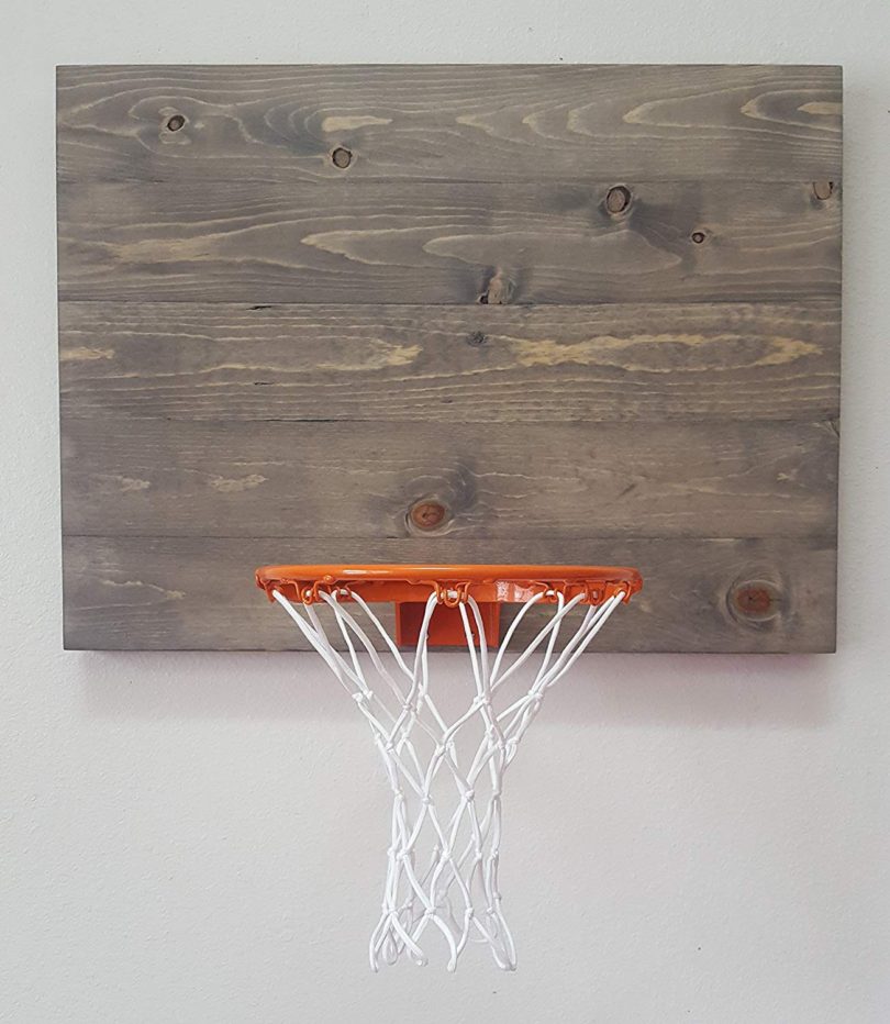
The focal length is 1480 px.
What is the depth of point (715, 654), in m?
1.174
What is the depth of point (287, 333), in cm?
116.3
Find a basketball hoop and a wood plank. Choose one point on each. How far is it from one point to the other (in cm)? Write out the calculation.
Basketball hoop: pixel (421, 726), depth ~ 109.6 cm
Wood plank: pixel (453, 120), depth ~ 116.0 cm
Difference in the image plane ~ 46.6 cm
Depth difference = 116.0 - 109.6 = 6.4 cm
Total distance = sqrt(difference in the image plane**2 + depth difference**2) = sqrt(46.6**2 + 6.4**2) = 47.0 cm
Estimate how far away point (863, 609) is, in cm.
117.9
